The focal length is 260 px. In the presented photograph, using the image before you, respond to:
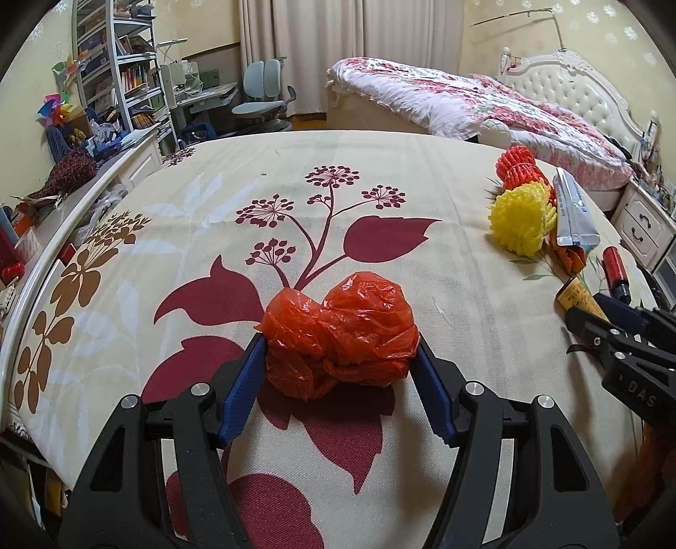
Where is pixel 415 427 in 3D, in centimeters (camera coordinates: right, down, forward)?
(3.6, 7.3, 10.3)

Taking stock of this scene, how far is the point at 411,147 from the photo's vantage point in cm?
32.1

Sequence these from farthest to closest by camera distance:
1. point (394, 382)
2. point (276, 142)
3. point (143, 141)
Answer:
point (143, 141) → point (276, 142) → point (394, 382)

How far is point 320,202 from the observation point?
0.225 meters

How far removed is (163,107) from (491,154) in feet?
6.059

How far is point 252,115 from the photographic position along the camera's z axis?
179.6cm

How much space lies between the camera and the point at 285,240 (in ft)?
0.631

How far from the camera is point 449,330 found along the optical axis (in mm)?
138

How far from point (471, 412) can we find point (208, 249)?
0.201m

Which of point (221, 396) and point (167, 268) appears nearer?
point (221, 396)

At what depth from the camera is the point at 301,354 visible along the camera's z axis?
3.91 inches

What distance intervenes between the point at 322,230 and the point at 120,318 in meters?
0.175

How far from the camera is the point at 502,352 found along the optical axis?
0.409 ft

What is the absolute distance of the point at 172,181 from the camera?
0.286 metres

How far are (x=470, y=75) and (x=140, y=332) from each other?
2.878 metres

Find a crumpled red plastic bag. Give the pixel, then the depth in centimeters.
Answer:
[342, 325], 9.7 centimeters

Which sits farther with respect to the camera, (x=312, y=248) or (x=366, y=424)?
(x=312, y=248)

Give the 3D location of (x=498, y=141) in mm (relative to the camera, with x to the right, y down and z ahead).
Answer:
(395, -325, 497)

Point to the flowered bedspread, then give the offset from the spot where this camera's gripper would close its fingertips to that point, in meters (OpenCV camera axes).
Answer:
[211, 203], offset (-0.129, -0.105, 0.106)
